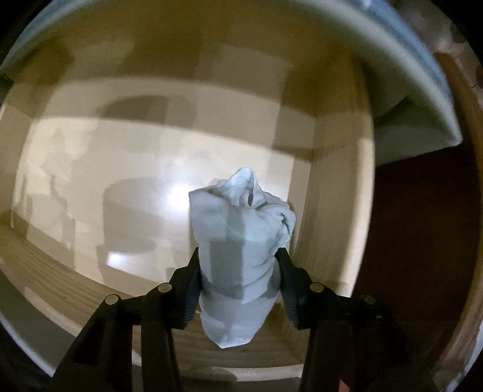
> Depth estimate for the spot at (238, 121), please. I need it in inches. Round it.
7 in
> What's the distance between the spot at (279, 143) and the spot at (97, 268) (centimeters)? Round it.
23 cm
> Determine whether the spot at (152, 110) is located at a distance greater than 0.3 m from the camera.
nope
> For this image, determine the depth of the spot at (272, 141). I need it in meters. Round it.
0.17 m
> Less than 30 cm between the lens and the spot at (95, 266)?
yep
